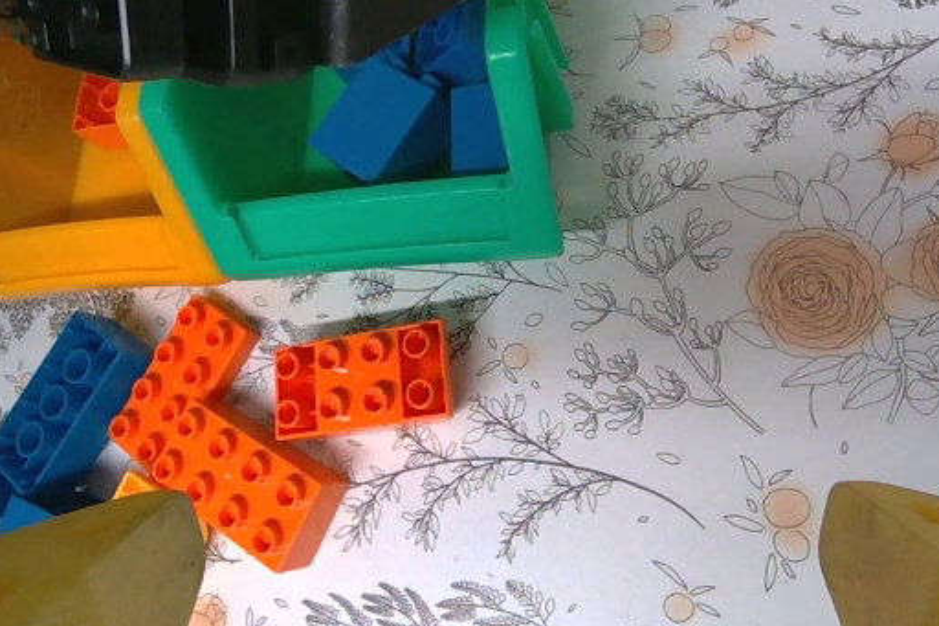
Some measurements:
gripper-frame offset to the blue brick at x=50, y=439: Left: 171 mm, then down: 108 mm, then forward: 144 mm.
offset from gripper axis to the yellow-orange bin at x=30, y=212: Left: 199 mm, then down: 42 mm.
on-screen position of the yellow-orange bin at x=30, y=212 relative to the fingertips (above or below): Above.
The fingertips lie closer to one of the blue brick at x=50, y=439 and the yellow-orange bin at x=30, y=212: the blue brick.
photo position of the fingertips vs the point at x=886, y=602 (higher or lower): Higher.
